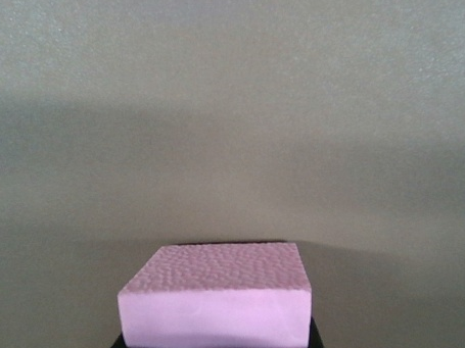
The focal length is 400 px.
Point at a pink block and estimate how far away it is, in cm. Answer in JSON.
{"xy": [217, 314], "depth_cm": 12.8}
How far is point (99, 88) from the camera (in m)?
0.165
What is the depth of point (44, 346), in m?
0.195
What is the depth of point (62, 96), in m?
0.166
